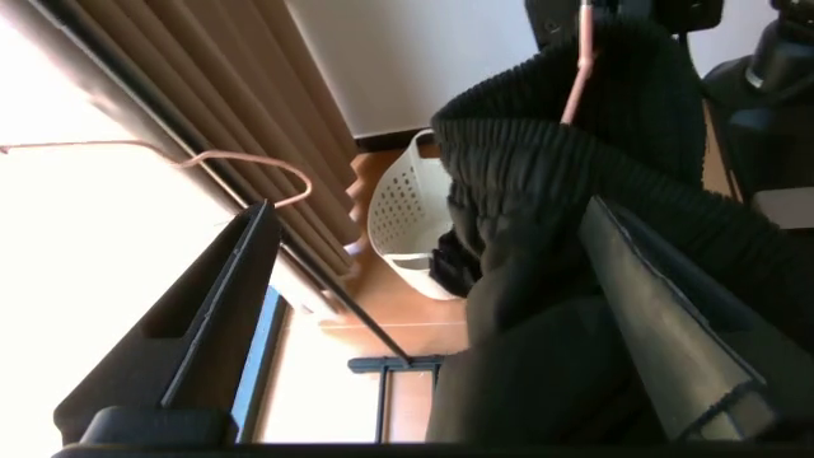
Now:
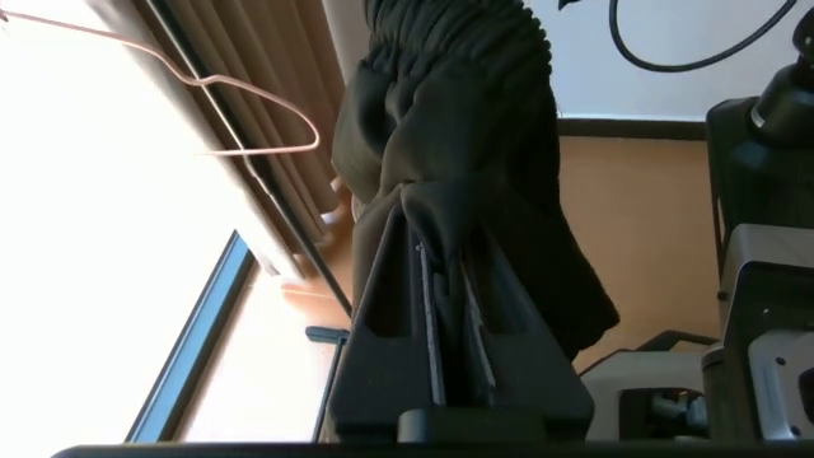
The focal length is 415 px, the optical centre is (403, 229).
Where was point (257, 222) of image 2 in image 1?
[284, 269]
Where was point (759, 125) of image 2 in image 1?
[758, 85]
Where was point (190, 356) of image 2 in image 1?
[242, 408]
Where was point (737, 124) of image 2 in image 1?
[732, 90]
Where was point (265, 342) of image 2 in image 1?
[311, 382]
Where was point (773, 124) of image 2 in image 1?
[771, 81]
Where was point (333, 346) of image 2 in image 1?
[378, 375]
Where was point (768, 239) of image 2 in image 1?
[790, 203]
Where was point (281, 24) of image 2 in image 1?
[270, 75]
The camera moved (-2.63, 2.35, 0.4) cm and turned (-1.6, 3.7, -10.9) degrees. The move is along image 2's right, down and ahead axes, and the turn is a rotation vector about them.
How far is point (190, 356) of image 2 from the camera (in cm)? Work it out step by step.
Match in image 1: (242, 408)
Lens distortion: small
Corrected for the turn = (242, 408) rotated by (1.6, -3.7, 10.9) degrees = (182, 363)
Shift in x = 182 - 190 = -8 px, too small to triangulate
Depth by eye ≈ 125.9 cm
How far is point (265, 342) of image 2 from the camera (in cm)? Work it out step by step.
Match in image 1: (311, 382)
Lens distortion: small
Corrected for the turn = (311, 382) rotated by (1.6, -3.7, 10.9) degrees = (257, 349)
Shift in x = 257 - 265 = -8 px, too small to triangulate
Depth by eye ≈ 130.3 cm
